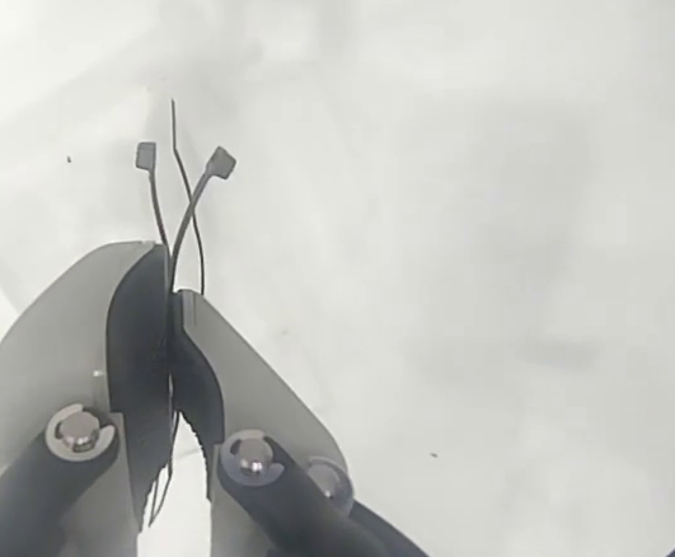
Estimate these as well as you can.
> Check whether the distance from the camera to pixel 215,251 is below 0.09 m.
no
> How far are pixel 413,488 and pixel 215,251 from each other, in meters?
0.114 m
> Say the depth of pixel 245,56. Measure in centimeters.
16.7 cm
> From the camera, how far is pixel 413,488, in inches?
8.7 in
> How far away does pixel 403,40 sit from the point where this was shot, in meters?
0.171 m
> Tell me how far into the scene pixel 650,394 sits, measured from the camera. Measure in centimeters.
21.4 cm
